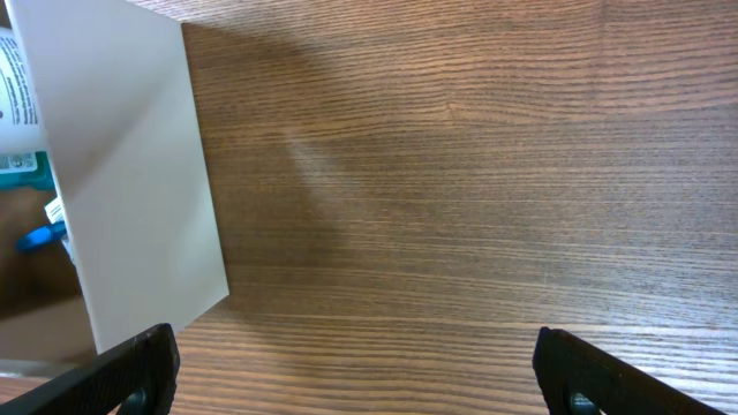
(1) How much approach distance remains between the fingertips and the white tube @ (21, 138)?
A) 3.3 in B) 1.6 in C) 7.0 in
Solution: A
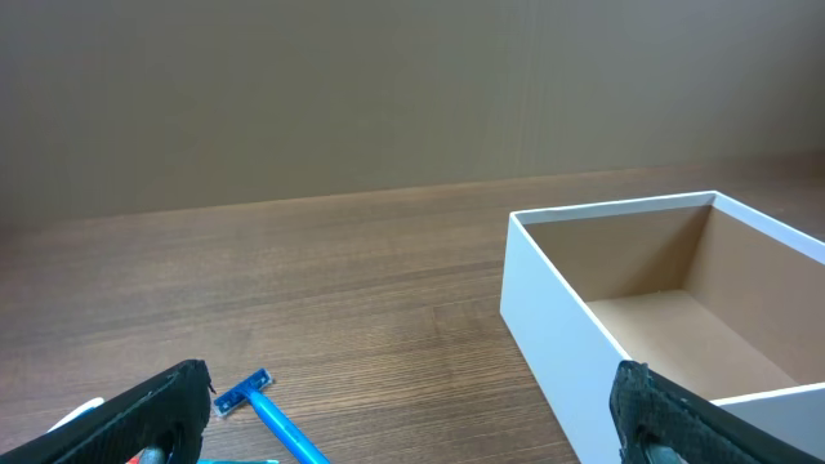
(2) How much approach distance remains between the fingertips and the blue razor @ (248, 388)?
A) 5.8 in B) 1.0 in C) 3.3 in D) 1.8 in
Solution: A
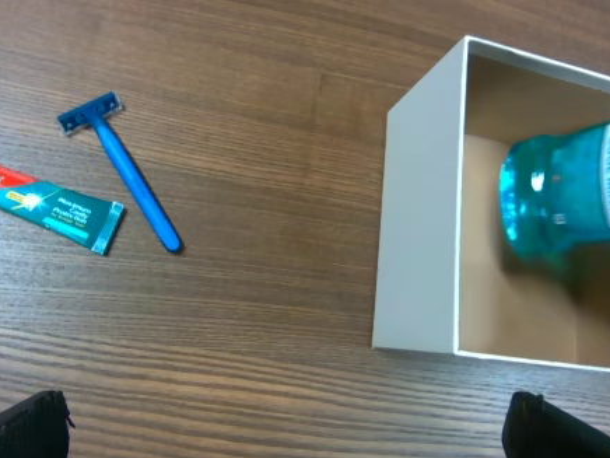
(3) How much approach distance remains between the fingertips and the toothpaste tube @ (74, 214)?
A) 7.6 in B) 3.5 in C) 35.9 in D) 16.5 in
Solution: A
